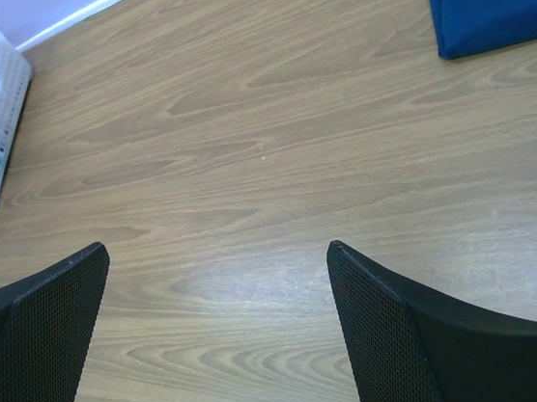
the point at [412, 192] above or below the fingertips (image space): above
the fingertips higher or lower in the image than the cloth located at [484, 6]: lower
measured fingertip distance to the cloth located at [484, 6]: 0.293 m
